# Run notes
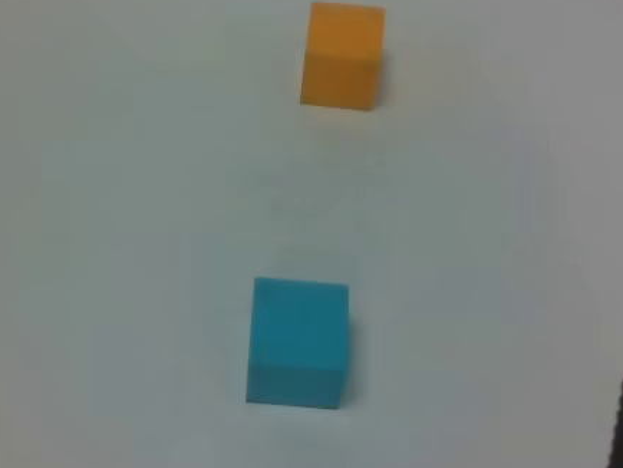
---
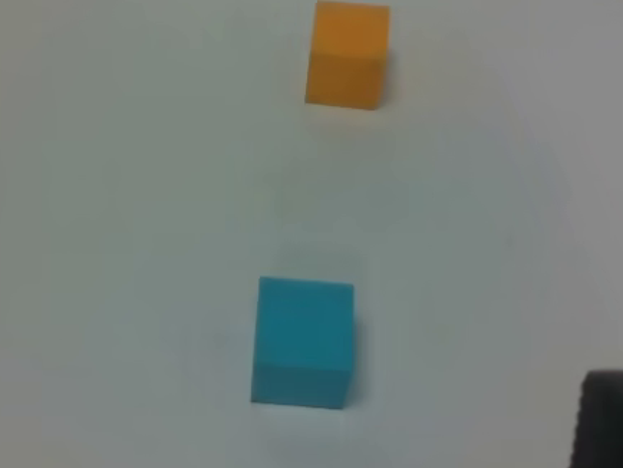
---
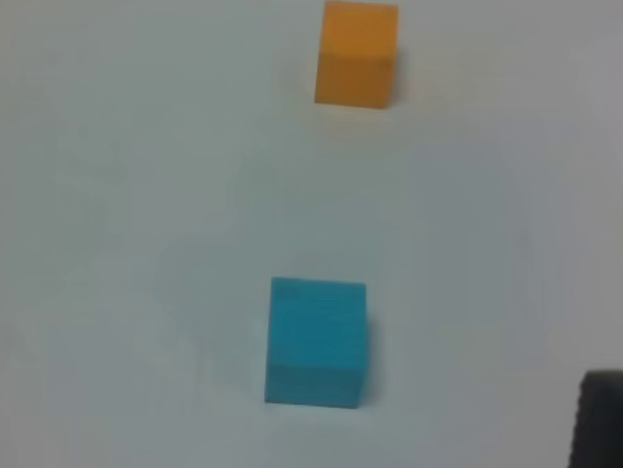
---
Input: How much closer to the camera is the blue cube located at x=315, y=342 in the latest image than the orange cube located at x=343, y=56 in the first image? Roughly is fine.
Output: 10 centimetres
